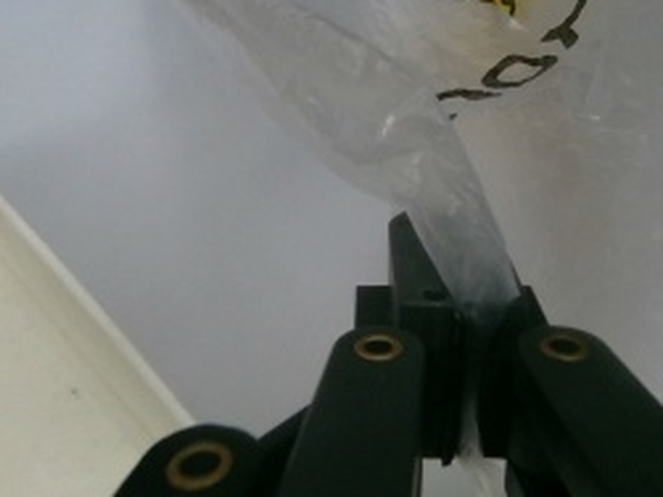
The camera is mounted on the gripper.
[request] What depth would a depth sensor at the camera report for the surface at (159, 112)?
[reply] Approximately 11.2 in.
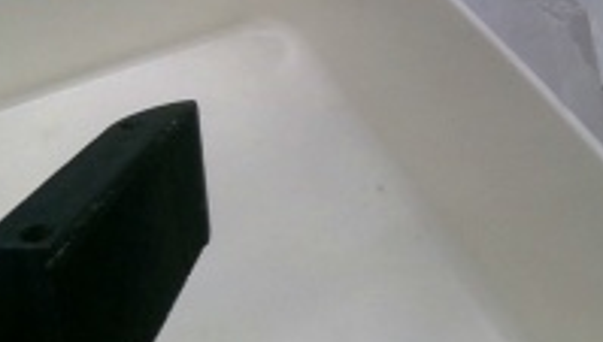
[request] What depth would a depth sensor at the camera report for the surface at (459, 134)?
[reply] Approximately 8.6 in.
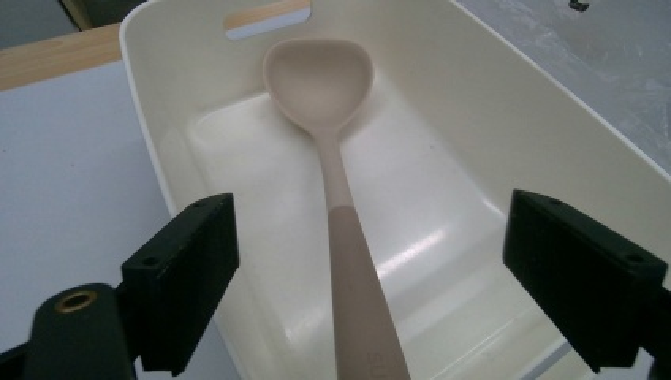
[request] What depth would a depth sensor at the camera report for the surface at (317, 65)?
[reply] Approximately 11.0 in.
